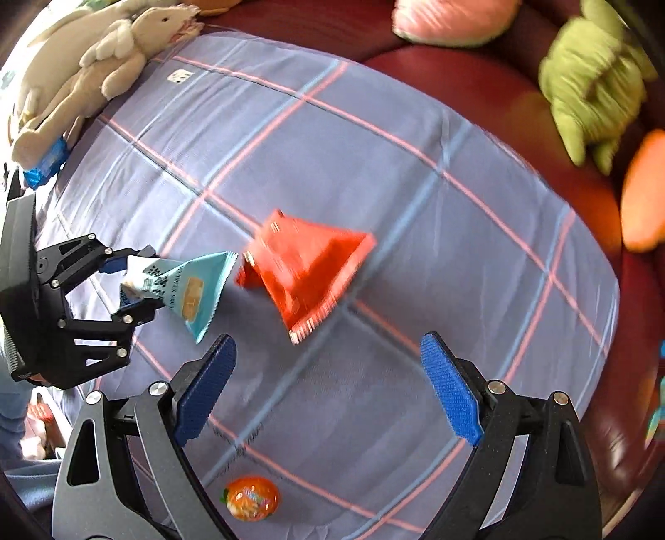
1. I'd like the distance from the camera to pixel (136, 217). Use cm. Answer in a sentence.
The depth is 21.6 cm.
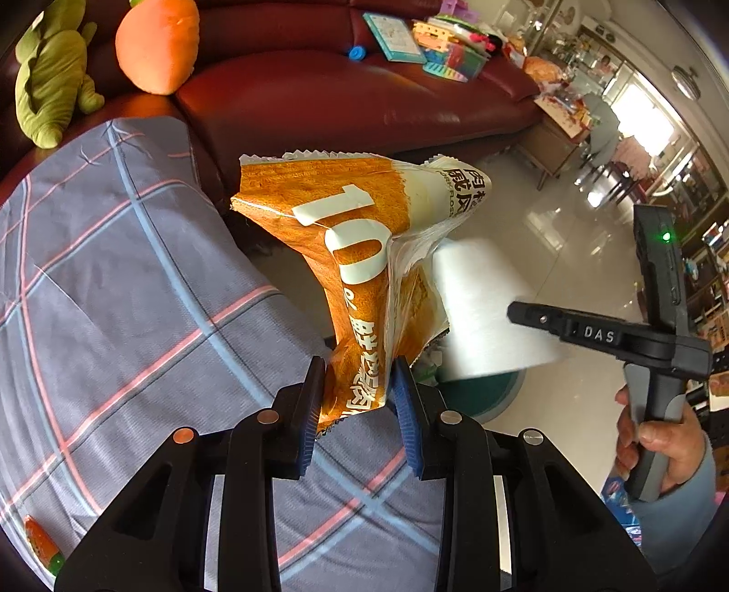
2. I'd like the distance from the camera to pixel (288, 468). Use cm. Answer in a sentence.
The depth is 6.1 cm.
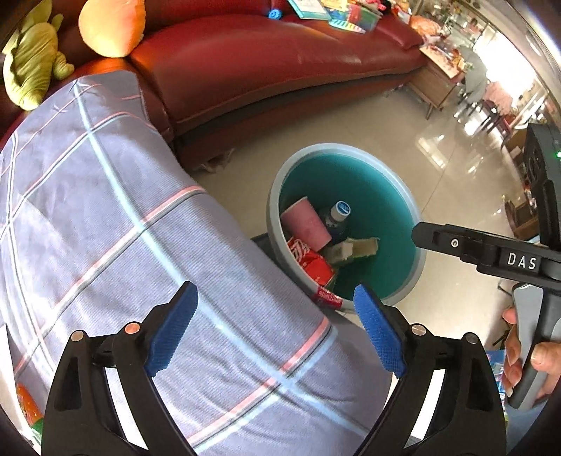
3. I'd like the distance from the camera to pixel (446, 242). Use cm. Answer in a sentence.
The depth is 10.8 cm.
